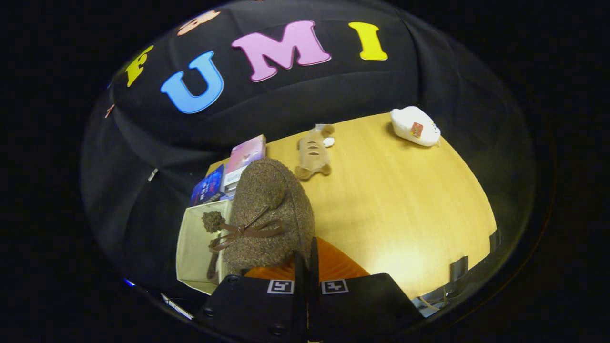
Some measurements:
Compare the depth of the brown fuzzy slipper at <269, 214> and the white plush toy at <415, 126>. Which is farther?
white plush toy
Quick one: depth of the wooden table at <405, 205>? Measure in m. Number only.
0.352
camera to point <270, 105> distance pls
Measure in m. Number only.
0.635
For this image, determine the depth of point <206, 258>. Measure in m. Number only.
0.344
